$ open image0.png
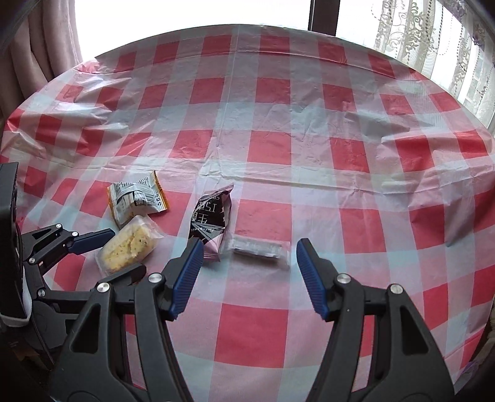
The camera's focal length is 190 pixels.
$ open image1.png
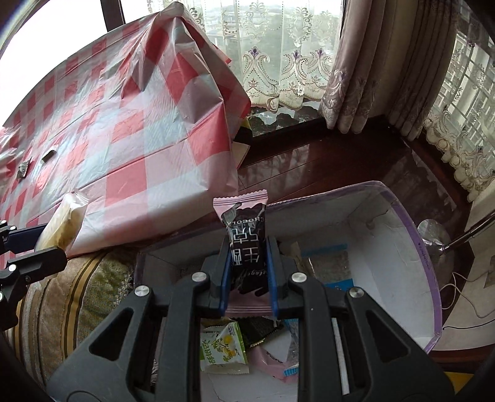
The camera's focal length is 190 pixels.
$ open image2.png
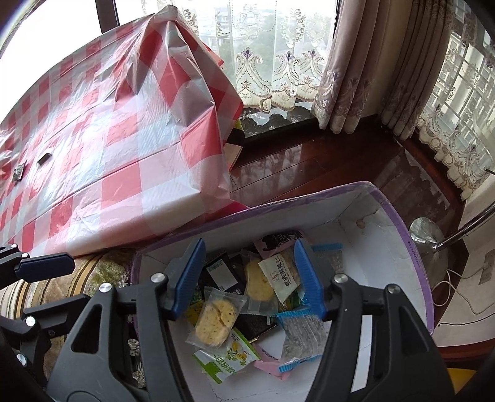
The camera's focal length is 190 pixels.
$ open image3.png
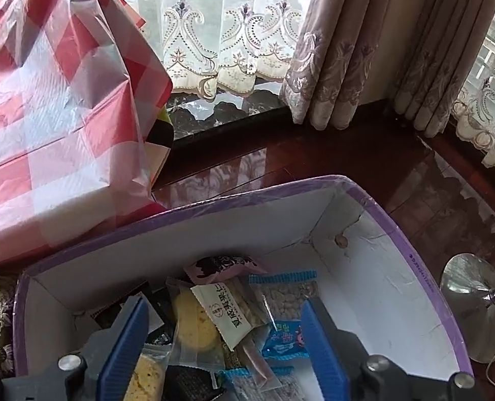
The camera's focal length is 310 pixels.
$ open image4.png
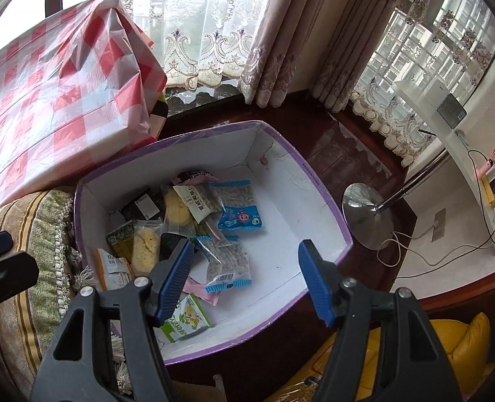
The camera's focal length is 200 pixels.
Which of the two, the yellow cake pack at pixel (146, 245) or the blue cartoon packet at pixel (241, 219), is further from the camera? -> The blue cartoon packet
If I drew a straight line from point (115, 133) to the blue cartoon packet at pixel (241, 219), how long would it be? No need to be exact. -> Roughly 23 centimetres
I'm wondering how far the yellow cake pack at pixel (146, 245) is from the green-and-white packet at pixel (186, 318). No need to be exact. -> Roughly 11 centimetres
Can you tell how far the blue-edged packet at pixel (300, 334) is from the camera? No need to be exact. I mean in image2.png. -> Roughly 19 centimetres
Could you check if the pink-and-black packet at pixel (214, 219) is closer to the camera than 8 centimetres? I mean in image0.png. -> No
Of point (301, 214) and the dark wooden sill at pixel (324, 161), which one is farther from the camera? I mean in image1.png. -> The dark wooden sill at pixel (324, 161)
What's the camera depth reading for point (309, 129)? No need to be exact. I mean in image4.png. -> Roughly 139 centimetres
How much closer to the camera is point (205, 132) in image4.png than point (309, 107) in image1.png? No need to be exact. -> 80 centimetres
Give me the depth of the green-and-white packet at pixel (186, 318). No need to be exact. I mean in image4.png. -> Roughly 23 centimetres
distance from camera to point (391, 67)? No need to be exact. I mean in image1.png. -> Roughly 71 centimetres
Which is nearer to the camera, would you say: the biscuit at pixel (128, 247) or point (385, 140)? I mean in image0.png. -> The biscuit at pixel (128, 247)
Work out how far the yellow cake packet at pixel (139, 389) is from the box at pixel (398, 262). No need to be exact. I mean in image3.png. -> Roughly 25 centimetres
